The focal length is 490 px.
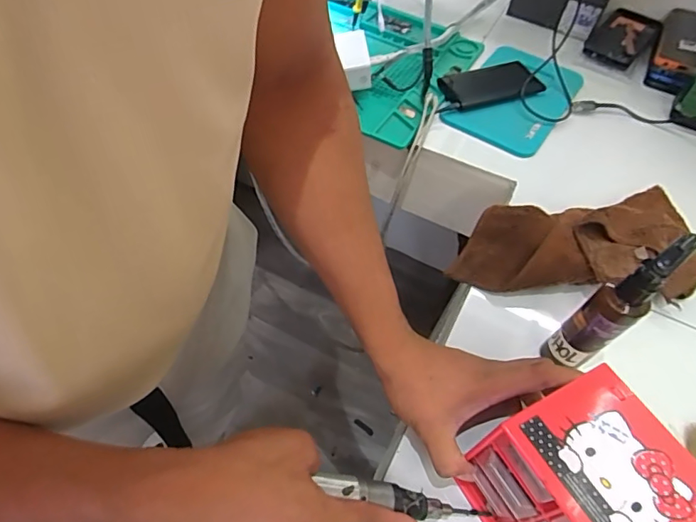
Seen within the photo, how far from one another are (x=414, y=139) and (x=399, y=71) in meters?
0.156

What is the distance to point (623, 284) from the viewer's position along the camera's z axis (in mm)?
407

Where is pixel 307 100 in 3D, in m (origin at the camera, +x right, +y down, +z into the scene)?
(-0.029, -0.106, 0.341)

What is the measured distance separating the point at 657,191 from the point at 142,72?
23.42 inches

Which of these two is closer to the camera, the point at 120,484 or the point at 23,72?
the point at 23,72

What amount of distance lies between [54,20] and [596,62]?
2.712 feet

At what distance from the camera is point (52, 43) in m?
0.150

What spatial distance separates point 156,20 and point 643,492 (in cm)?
35.3

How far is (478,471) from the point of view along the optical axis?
1.218 ft

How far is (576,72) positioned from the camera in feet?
2.583

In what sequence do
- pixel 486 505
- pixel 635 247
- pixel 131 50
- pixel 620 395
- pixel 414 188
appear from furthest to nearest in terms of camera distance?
pixel 414 188 → pixel 635 247 → pixel 486 505 → pixel 620 395 → pixel 131 50

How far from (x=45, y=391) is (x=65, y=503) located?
0.059 meters

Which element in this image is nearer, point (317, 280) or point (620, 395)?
point (620, 395)

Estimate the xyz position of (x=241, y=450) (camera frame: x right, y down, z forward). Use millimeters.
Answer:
(-66, 117, 281)

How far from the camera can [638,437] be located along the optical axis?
0.318 metres

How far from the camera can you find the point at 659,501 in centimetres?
29.5

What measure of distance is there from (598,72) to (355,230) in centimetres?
59.6

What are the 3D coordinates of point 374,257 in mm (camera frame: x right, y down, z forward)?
(19, 0, 396)

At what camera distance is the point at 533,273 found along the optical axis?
0.526m

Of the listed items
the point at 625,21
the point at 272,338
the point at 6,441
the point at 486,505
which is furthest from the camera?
the point at 272,338

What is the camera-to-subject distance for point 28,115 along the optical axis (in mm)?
156

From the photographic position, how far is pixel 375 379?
4.159 ft

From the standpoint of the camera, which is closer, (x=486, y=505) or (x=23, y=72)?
(x=23, y=72)
